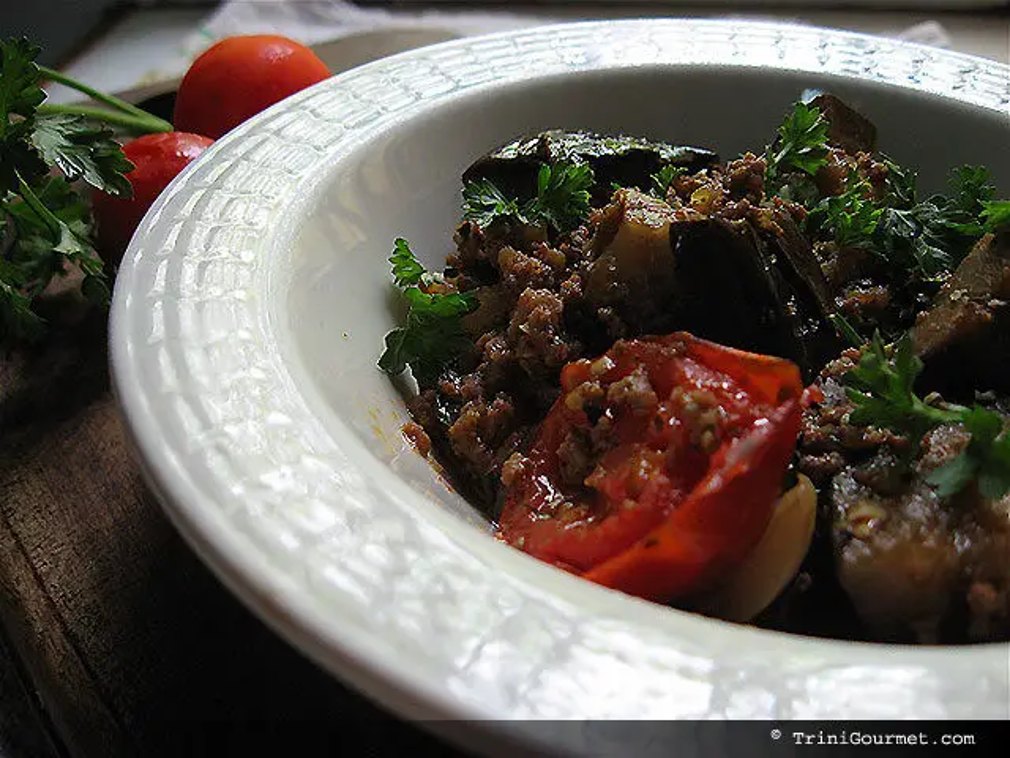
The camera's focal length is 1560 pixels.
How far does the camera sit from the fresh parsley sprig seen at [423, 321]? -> ~31.7 centimetres
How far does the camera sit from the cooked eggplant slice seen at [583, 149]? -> ~33.3 centimetres
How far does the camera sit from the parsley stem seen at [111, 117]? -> ~41.4 centimetres
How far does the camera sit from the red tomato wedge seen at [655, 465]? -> ~26.5 centimetres
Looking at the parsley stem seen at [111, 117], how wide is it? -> ~0.3 centimetres
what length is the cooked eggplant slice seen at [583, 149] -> ~5.5 centimetres
